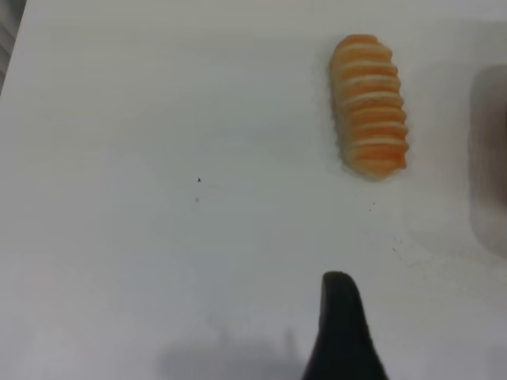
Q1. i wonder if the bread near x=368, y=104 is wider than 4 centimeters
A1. yes

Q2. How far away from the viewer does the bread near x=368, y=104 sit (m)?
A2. 0.448

